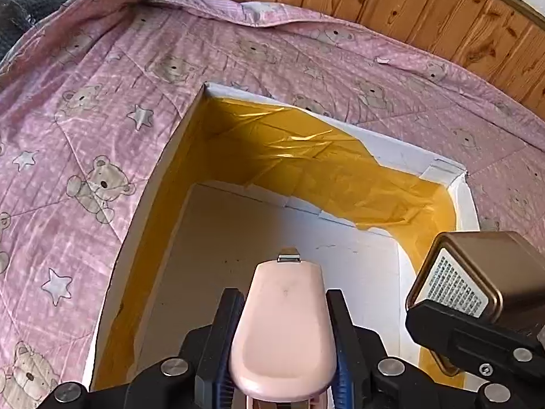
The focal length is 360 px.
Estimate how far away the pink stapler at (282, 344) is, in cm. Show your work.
Physical size ~ 2.7 cm
Opposite edges: (231, 344), (335, 344)
Size in the image = 335 - 231 = 104 px
Distance from the camera = focal length * physical size / size in the image = 360 * 2.7 / 104 = 9.3 cm
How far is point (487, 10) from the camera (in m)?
0.439
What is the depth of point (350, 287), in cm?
31.3
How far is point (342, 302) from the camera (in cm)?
10.8
